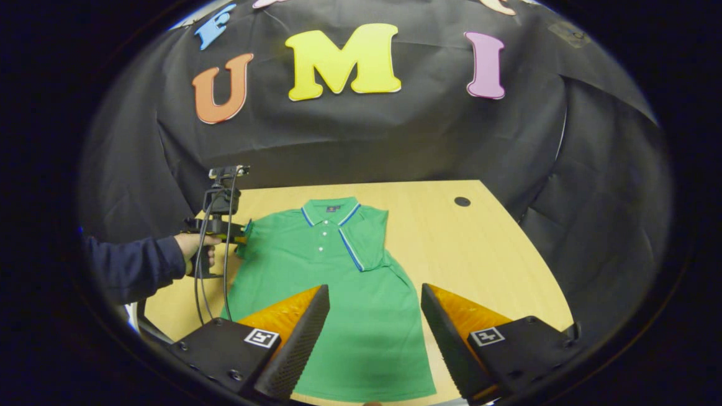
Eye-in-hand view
In this picture, how far from the camera is the green polo shirt at pixel (343, 297)?
1: 0.338 m
2: 0.189 m
3: 0.604 m
Answer:
1
In this picture, how far from the camera is the spot at (333, 173)?
1: 0.150 m
2: 0.251 m
3: 0.421 m
4: 0.706 m
Answer:
4
In this picture, how far from the camera is the spot at (386, 234)?
1: 2.890 m
2: 1.605 m
3: 0.891 m
4: 0.495 m
Answer:
4
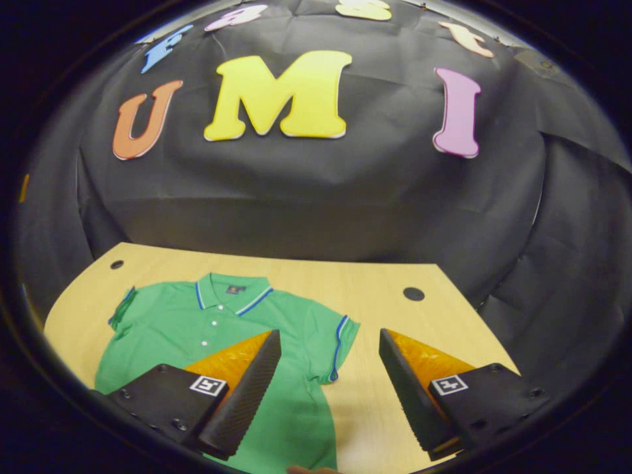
In this picture, how far from the camera is the green polo shirt at pixel (192, 329)?
1: 0.650 m
2: 0.303 m
Answer:
2
In this picture, how far from the camera is the spot at (309, 120)?
1: 0.680 m
2: 0.417 m
Answer:
2
In this picture, how far from the camera is the wooden table at pixel (376, 289)?
1: 1.723 m
2: 0.890 m
3: 0.460 m
4: 0.237 m
Answer:
3
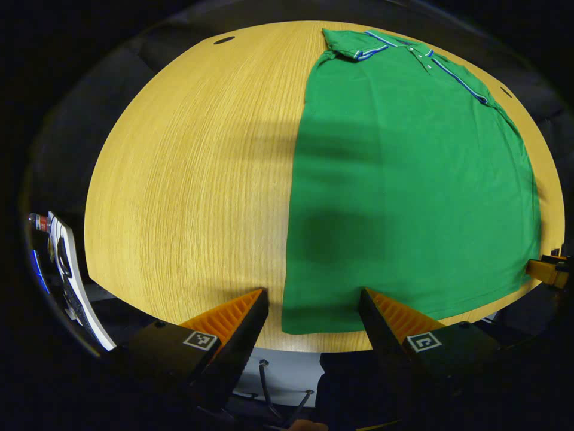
In this picture, how far from the camera is the green polo shirt at pixel (411, 180)?
1: 0.136 m
2: 0.075 m
Answer:
1
In this picture, how far from the camera is the table at pixel (189, 180)?
1: 0.312 m
2: 0.596 m
3: 0.164 m
Answer:
3
In this picture, how far from the camera is the spot at (198, 272)?
1: 0.151 m
2: 0.492 m
3: 0.273 m
Answer:
1
